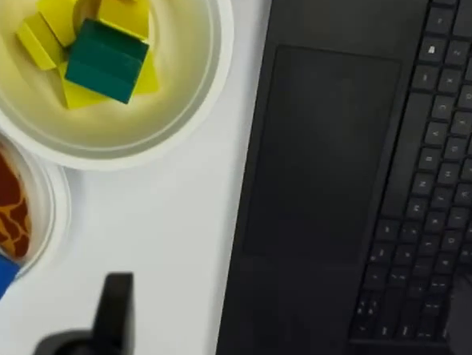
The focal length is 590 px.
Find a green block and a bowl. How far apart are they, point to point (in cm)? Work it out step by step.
Green block: at (107, 60), depth ≈ 33.6 cm
Bowl: at (182, 58), depth ≈ 37.8 cm
Difference across the image ≈ 4.5 cm
Depth difference = 37.8 - 33.6 = 4.2 cm
Total distance = sqrt(difference across the image^2 + depth difference^2) = sqrt(4.5^2 + 4.2^2) = 6.2 cm
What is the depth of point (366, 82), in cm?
40.9
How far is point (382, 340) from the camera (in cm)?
48.1
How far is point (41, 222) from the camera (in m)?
0.420
